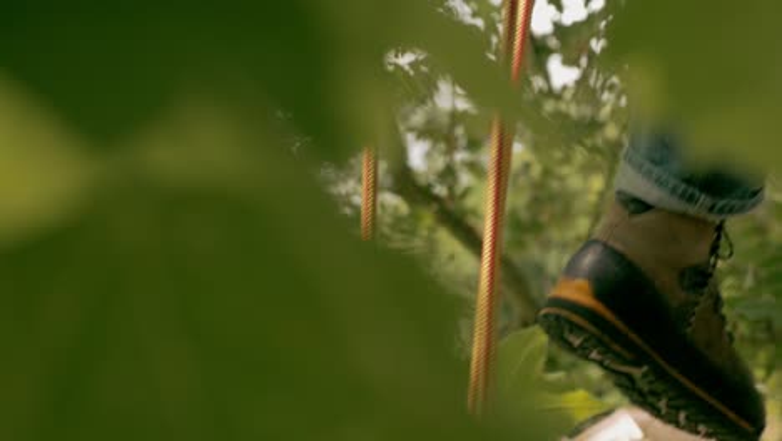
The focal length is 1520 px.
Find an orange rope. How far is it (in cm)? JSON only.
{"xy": [368, 194], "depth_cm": 140.5}
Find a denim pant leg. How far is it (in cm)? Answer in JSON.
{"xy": [682, 181], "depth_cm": 177.0}
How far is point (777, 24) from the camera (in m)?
0.97
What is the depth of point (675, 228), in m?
1.89
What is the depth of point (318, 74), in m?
0.96
